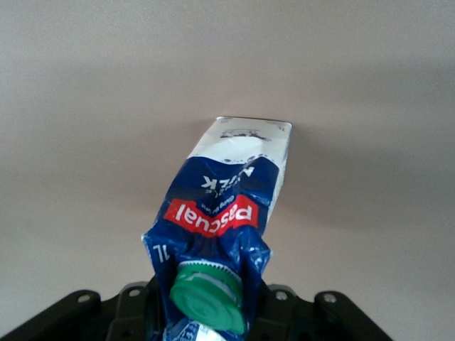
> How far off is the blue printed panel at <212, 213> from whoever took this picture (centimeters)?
Estimated at 12.7 centimeters.
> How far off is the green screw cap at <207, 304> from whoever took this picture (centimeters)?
Estimated at 10.3 centimeters.
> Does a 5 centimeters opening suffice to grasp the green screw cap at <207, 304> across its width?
Yes
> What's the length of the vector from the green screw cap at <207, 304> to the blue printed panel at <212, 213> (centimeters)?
3.9 centimeters
